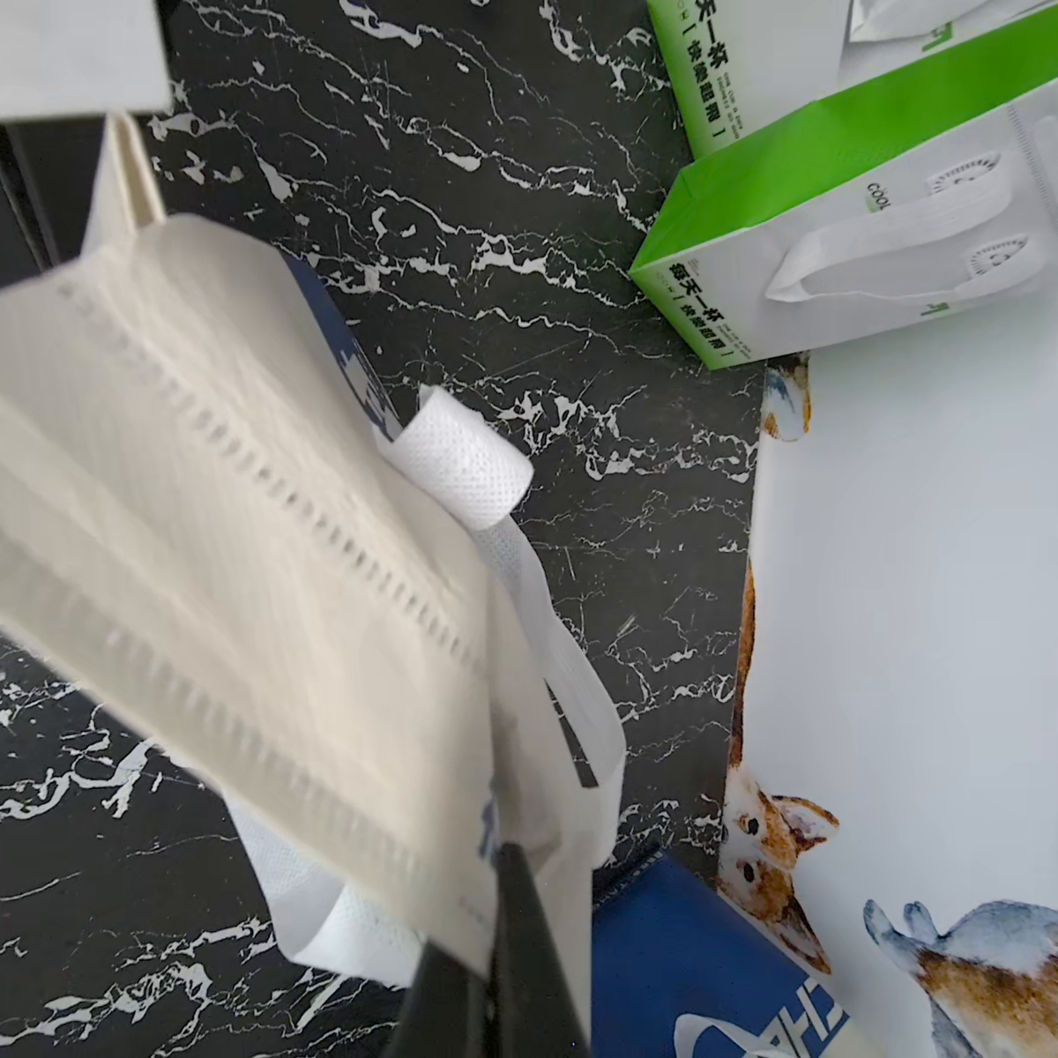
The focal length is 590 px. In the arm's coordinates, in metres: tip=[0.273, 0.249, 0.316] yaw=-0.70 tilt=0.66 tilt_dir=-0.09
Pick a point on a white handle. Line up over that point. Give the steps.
White handle: pixel (921, 222)
Where the gripper would land: (229, 580)
Offset right in the picture ≈ 0.309 m
Offset up in the picture ≈ 0.181 m
Picture right, in the arm's axes = (cos(yaw), sin(yaw)) = (cos(-0.70), sin(-0.70)) = (0.765, -0.644)
Picture up, in the arm's axes = (-sin(yaw), cos(yaw)) = (0.644, 0.765)
Move = offset right × picture right + offset up × picture up = 0.309 × (0.765, -0.644) + 0.181 × (0.644, 0.765) = (0.353, -0.061) m
Goal = tip + move = (0.273, 0.249) + (0.353, -0.061) = (0.626, 0.188) m
Distance to move = √(0.353² + (-0.061)²) = 0.358 m
Already lined up (within 0.02 m)? 0.358 ≥ 0.02, so no
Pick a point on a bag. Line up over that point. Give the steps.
Bag: pixel (980, 178)
Where the gripper would land: (229, 580)
Offset right in the picture ≈ 0.309 m
Offset up in the picture ≈ 0.191 m
Picture right, in the arm's axes = (cos(yaw), sin(yaw)) = (cos(-0.70), sin(-0.70)) = (0.765, -0.644)
Picture up, in the arm's axes = (-sin(yaw), cos(yaw)) = (0.644, 0.765)
Move = offset right × picture right + offset up × picture up = 0.309 × (0.765, -0.644) + 0.191 × (0.644, 0.765) = (0.359, -0.053) m
Goal = tip + move = (0.273, 0.249) + (0.359, -0.053) = (0.632, 0.196) m
Distance to move = √(0.359² + (-0.053)²) = 0.363 m
Already lined up (within 0.02 m)? 0.363 ≥ 0.02, so no
